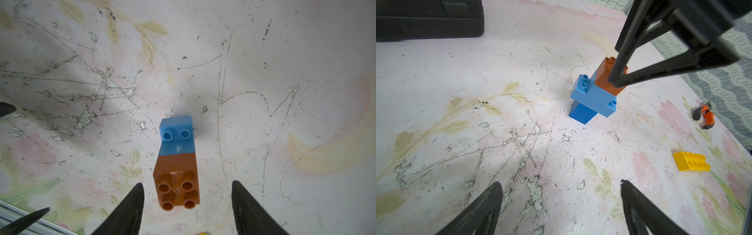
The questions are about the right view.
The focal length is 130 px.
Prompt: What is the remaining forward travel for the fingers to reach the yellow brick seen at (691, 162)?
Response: About 120 mm, forward only.

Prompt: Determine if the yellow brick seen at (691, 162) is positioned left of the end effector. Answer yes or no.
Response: no

